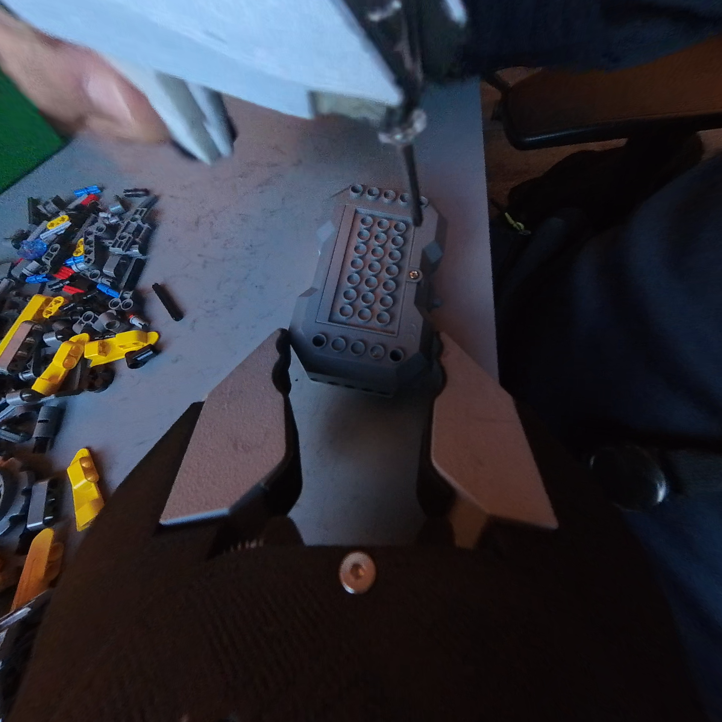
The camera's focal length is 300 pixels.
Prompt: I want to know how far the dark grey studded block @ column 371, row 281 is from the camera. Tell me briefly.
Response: From the lens, the dark grey studded block @ column 371, row 281 is about 135 mm away.

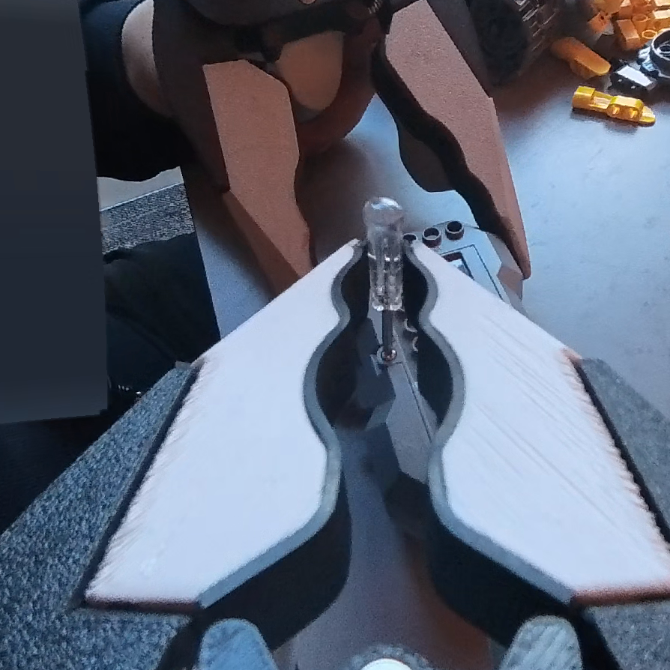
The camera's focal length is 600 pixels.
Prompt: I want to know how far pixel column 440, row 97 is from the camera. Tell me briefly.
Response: From the lens, pixel column 440, row 97 is about 199 mm away.

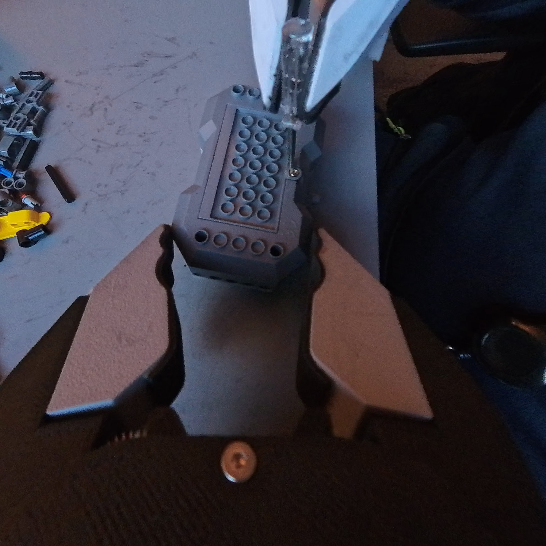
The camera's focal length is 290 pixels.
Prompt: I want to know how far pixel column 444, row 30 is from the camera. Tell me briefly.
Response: From the lens, pixel column 444, row 30 is about 271 mm away.

